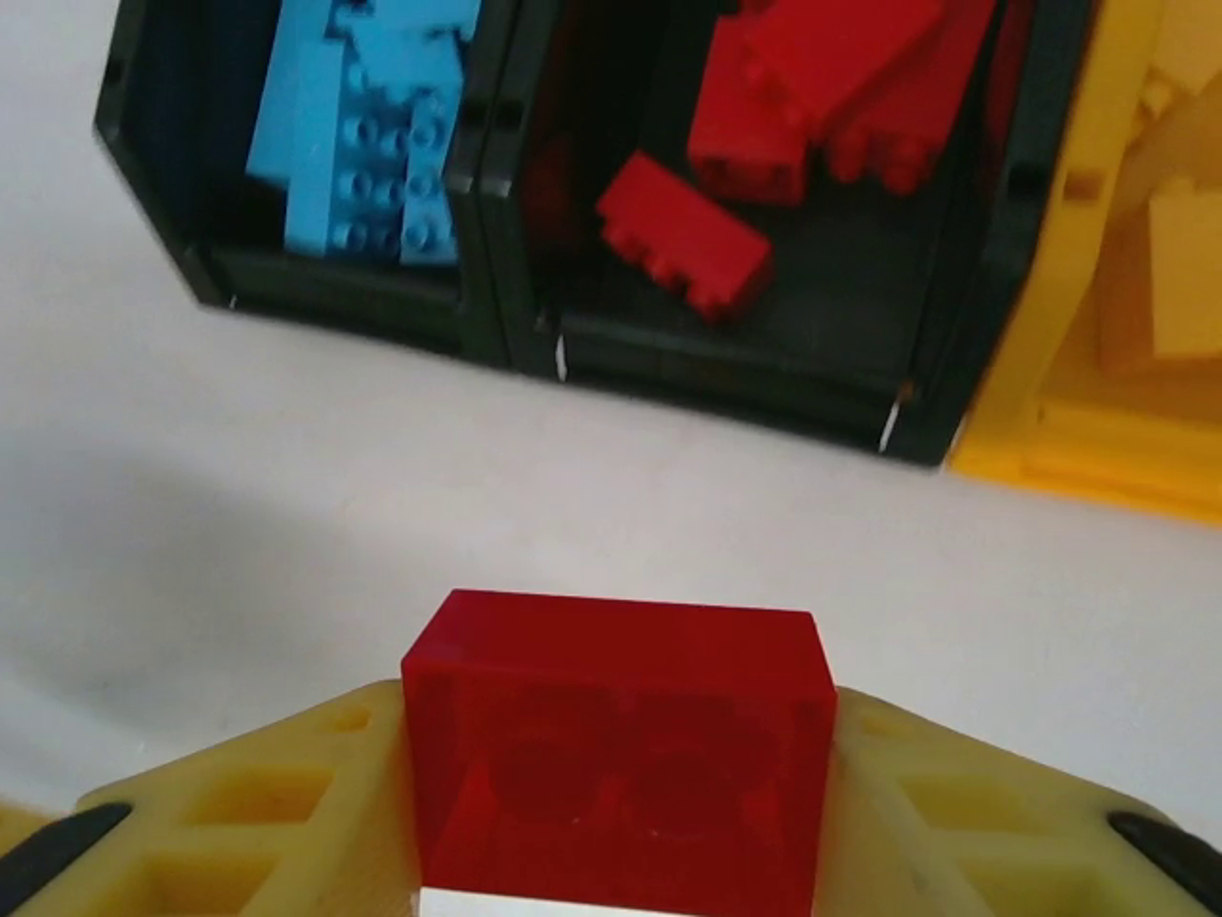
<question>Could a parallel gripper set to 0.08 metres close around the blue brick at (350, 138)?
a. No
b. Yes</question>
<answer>b. Yes</answer>
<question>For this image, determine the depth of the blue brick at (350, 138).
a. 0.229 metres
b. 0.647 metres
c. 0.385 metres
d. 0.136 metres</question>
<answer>a. 0.229 metres</answer>
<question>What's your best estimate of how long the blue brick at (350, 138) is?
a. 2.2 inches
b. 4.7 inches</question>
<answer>a. 2.2 inches</answer>
